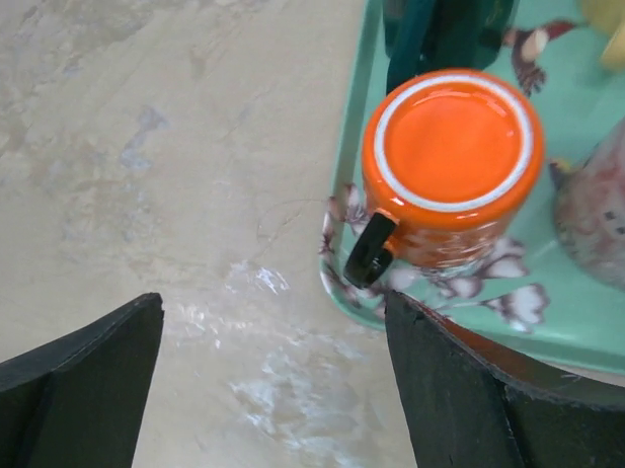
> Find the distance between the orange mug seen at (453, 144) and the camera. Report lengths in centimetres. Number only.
20.5
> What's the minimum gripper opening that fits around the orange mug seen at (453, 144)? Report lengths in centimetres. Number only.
7.5
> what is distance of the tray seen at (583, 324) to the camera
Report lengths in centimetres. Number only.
24.6
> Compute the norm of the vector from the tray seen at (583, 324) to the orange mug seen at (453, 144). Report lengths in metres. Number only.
0.136
